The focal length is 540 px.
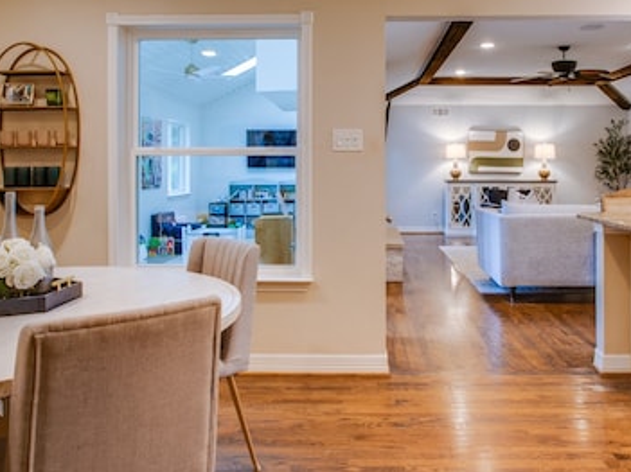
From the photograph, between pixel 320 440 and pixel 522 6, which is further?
pixel 522 6

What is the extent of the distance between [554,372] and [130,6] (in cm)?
323

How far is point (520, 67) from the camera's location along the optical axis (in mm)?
7275

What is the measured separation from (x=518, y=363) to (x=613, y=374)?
1.69 ft

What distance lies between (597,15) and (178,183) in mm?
2664

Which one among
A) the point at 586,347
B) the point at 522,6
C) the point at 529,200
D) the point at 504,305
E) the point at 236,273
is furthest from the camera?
the point at 529,200

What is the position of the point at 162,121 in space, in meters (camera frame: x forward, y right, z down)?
(3.35, -0.94, -0.72)

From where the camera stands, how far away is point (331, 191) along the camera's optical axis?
3.09 m

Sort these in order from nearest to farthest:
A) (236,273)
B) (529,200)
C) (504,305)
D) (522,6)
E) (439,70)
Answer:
(236,273) < (522,6) < (504,305) < (439,70) < (529,200)

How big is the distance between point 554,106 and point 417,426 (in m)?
8.48

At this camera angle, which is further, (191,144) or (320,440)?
(191,144)

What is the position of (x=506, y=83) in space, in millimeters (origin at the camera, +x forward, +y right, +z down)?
(8315, 3087, -2476)

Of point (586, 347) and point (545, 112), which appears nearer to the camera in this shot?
point (586, 347)

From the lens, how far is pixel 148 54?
10.8 feet

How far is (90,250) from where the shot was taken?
10.7 feet

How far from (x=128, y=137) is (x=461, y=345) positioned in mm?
2499

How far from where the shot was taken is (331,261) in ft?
10.3

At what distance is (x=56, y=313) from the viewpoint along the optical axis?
1.62 meters

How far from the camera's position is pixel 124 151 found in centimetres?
328

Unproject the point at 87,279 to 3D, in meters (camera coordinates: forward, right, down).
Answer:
(2.11, -0.85, 0.15)

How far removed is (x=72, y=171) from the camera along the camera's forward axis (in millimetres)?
3199

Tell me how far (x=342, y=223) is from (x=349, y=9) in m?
1.23

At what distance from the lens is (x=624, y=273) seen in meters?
2.99
